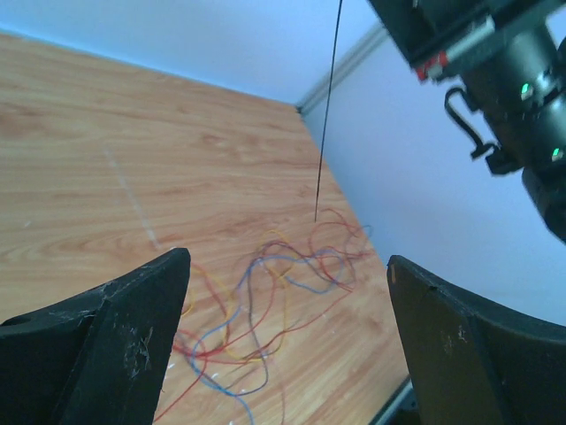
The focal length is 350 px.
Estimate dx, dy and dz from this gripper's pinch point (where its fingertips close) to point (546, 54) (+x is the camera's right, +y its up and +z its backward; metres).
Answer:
(0.164, 0.120, -0.066)

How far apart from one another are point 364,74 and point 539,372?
0.95m

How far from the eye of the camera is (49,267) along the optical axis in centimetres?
35.9

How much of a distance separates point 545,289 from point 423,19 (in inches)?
27.87

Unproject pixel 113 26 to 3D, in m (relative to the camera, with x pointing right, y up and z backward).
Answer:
(-0.283, 0.306, -0.552)

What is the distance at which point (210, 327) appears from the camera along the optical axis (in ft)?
1.47

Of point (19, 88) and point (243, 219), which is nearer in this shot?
point (19, 88)

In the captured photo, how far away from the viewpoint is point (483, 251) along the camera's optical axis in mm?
767

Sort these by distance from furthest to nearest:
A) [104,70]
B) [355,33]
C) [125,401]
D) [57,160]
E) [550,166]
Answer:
[355,33] → [104,70] → [57,160] → [550,166] → [125,401]

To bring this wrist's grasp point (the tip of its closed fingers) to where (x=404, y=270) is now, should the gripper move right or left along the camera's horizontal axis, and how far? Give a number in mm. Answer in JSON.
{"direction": "right", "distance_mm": 43}

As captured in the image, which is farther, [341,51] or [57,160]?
[341,51]

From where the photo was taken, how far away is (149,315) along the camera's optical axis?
10.9 centimetres

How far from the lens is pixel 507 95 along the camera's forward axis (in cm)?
23.0

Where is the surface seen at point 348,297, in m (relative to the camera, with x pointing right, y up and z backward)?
(0.119, -0.160, -0.681)

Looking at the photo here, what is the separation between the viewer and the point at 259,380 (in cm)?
45.6

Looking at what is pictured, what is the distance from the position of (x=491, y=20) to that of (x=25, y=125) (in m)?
0.49

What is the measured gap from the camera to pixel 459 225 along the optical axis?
2.602 feet

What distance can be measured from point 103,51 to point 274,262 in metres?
0.46

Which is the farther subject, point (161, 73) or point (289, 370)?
point (161, 73)

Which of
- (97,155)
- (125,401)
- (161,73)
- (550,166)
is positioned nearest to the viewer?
(125,401)

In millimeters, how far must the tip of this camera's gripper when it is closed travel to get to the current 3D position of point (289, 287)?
448

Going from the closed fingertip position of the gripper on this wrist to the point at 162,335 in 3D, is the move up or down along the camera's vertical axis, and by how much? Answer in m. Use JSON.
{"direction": "down", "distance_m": 0.023}

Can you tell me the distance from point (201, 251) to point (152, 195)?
0.11 meters

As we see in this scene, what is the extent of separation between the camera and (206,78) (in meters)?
0.74

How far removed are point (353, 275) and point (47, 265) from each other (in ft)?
1.79

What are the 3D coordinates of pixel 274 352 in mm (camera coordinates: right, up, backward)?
(-20, -197, -495)

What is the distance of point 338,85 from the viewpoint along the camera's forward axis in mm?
956
